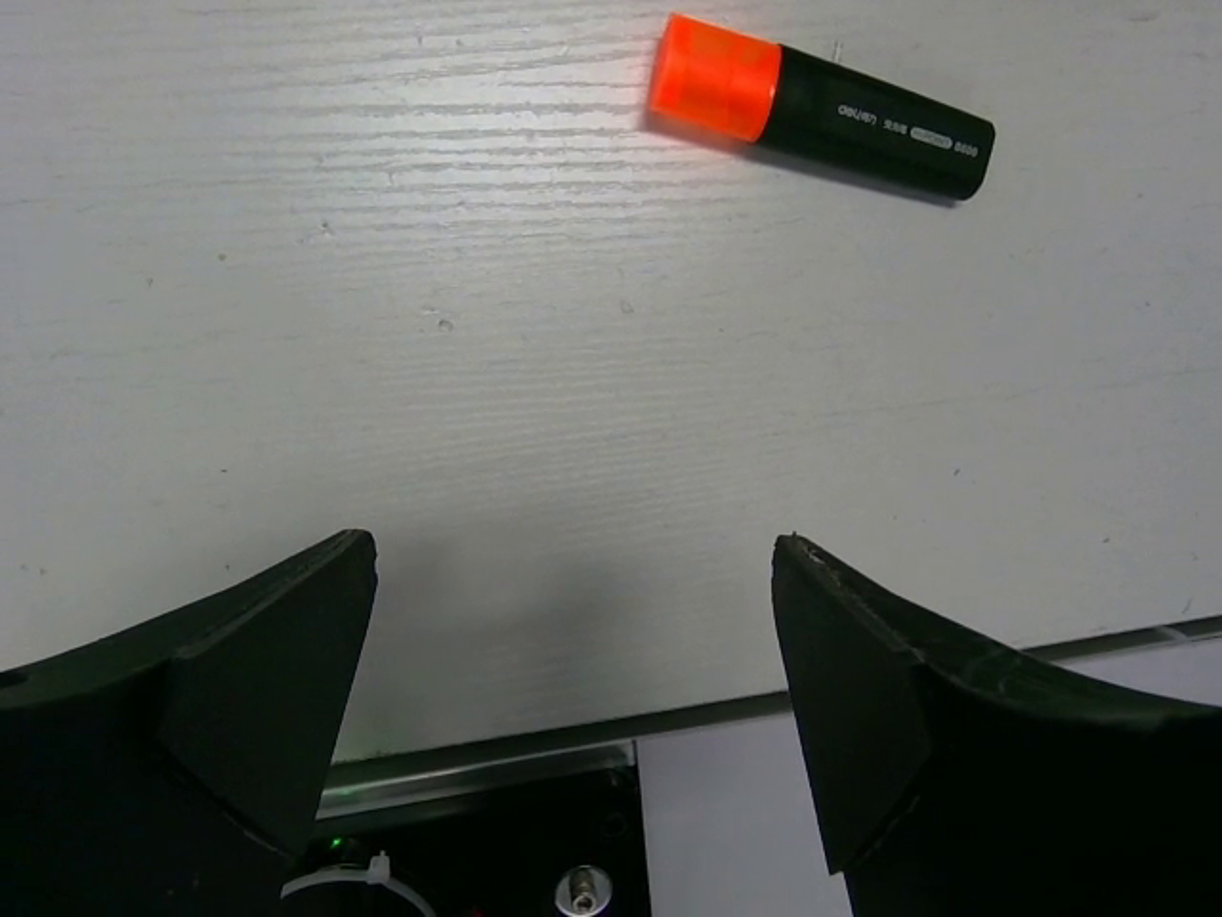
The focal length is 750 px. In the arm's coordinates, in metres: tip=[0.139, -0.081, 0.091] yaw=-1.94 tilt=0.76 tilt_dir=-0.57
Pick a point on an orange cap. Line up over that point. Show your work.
Orange cap: at (715, 75)
Where the gripper would land: (531, 481)
Error right in the image ≈ 0.049 m
Error up in the image ≈ 0.113 m
Image right, in the arm's axes = (cos(yaw), sin(yaw)) = (cos(-1.94), sin(-1.94)) = (-0.361, -0.933)
Image up, in the arm's axes = (-sin(yaw), cos(yaw)) = (0.933, -0.361)
Move = error right · image right + error up · image up = 0.049 · (-0.361, -0.933) + 0.113 · (0.933, -0.361) = (0.088, -0.087) m
Target = tip + move = (0.139, -0.081) + (0.088, -0.087) = (0.227, -0.168) m
Distance to move = √(0.088² + (-0.087)²) = 0.124 m
Lined up to begin with (within 0.02 m)? 0.124 ≥ 0.02, so no
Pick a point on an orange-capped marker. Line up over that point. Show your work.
Orange-capped marker: at (766, 94)
Where the gripper would land: (531, 481)
Error right in the image ≈ 0.065 m
Error up in the image ≈ 0.110 m
Image right, in the arm's axes = (cos(yaw), sin(yaw)) = (cos(-1.94), sin(-1.94)) = (-0.361, -0.933)
Image up, in the arm's axes = (-sin(yaw), cos(yaw)) = (0.933, -0.361)
Move = error right · image right + error up · image up = 0.065 · (-0.361, -0.933) + 0.110 · (0.933, -0.361) = (0.079, -0.100) m
Target = tip + move = (0.139, -0.081) + (0.079, -0.100) = (0.218, -0.181) m
Distance to move = √(0.079² + (-0.100)²) = 0.127 m
Lined up to begin with (within 0.02 m)? 0.127 ≥ 0.02, so no
